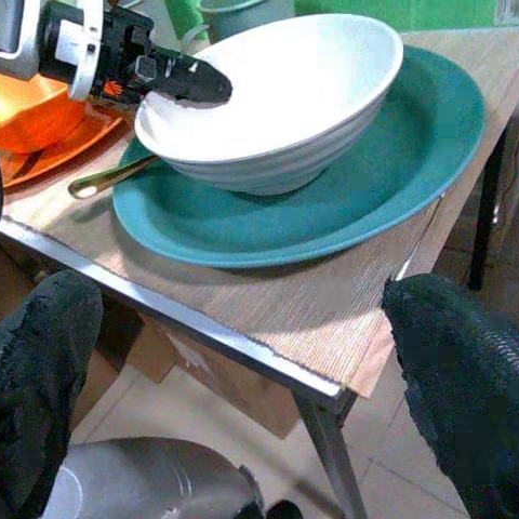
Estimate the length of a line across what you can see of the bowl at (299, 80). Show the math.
Physical size: about 14.1 cm
Endpoints: (185, 173), (375, 20)
Size in pixels = sqrt((375 - 185)^2 + (173 - 20)^2) = 244 px
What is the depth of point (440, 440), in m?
0.078
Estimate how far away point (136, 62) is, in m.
0.271
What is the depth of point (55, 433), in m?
0.073
